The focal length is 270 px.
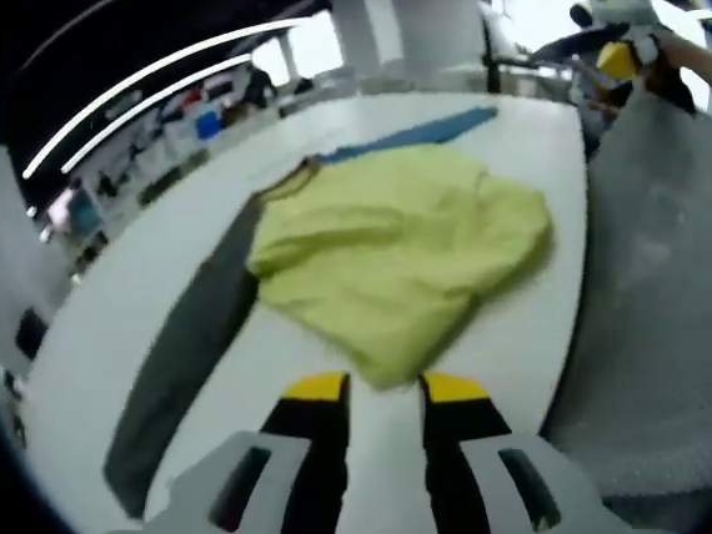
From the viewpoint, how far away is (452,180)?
25.5 cm

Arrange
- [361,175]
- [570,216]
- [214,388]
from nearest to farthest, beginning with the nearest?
[214,388], [570,216], [361,175]

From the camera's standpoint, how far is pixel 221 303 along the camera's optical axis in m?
0.25

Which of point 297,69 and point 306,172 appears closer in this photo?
point 306,172

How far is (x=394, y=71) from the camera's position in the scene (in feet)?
11.37

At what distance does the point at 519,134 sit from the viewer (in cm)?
38.4

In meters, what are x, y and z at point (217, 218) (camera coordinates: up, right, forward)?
(0.083, -0.246, 0.422)

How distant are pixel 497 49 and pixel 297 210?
1.01m

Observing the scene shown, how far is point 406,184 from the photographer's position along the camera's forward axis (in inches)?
11.34

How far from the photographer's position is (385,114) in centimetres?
65.8

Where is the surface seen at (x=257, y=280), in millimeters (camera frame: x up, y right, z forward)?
(-13, -98, 253)

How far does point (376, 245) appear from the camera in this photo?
24.4 centimetres

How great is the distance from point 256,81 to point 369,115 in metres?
3.26

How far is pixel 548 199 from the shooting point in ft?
0.78

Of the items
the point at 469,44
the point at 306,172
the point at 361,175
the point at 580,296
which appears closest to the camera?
the point at 580,296

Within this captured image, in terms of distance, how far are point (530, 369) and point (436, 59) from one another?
564.9 centimetres

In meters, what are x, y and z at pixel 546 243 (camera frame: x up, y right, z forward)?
(0.020, 0.165, 0.189)

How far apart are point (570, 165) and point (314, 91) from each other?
2.74m

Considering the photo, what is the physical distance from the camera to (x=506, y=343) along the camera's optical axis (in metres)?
0.15

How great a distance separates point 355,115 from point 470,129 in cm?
42.2

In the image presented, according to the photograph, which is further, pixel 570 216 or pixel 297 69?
pixel 297 69

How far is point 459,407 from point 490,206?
0.20 metres

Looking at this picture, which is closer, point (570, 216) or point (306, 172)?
point (570, 216)
